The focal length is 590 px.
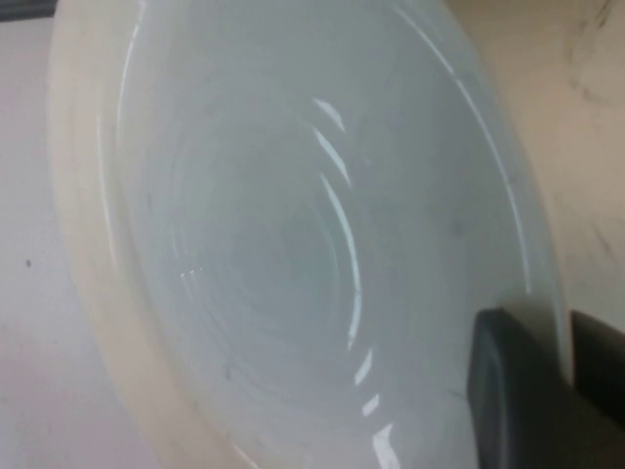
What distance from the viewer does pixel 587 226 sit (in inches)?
6.04

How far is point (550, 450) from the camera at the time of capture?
6.9cm

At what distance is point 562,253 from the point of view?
0.515 ft

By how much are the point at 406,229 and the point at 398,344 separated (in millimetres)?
31

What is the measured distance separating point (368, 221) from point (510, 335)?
6.2 cm

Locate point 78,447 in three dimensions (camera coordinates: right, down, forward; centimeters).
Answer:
(-11.6, 10.6, 30.6)

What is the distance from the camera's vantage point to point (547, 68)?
0.504 feet

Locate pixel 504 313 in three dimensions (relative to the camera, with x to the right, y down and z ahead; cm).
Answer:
(3.8, 1.4, 11.4)

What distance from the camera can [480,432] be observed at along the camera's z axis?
0.107 meters

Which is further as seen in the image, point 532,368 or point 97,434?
point 97,434

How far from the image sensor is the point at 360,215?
157mm

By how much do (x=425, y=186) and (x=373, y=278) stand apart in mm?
29

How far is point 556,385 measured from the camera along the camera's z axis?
0.085 metres

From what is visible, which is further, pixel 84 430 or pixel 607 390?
pixel 84 430

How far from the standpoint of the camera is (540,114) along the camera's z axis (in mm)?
156

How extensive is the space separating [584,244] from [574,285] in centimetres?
1.1

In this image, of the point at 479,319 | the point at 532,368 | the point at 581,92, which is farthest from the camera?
the point at 581,92
